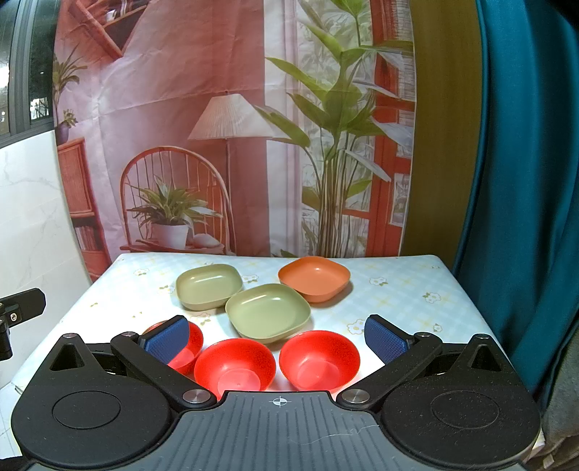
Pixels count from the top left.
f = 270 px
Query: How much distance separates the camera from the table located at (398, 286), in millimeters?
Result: approx. 596mm
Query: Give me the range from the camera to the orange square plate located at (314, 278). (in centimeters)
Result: approx. 64.2cm
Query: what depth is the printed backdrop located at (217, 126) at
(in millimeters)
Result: approx. 677mm
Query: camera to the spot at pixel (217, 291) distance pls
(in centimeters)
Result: approx. 61.0cm
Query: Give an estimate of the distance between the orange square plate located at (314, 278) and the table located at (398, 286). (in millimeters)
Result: approx. 206mm
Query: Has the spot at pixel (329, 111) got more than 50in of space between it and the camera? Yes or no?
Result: no
